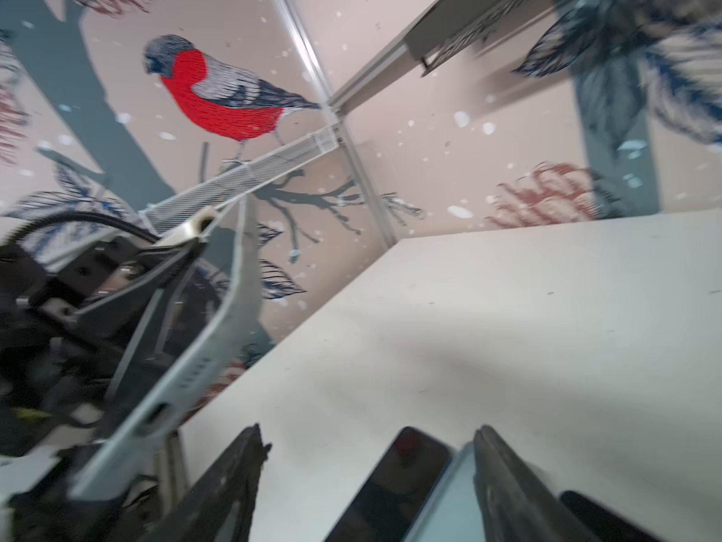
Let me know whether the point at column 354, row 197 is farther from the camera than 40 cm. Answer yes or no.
yes
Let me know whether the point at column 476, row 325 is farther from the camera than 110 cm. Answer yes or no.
no
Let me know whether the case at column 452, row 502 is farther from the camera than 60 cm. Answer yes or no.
no
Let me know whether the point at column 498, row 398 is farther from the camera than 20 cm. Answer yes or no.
yes
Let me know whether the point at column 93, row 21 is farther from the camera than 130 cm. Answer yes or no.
no
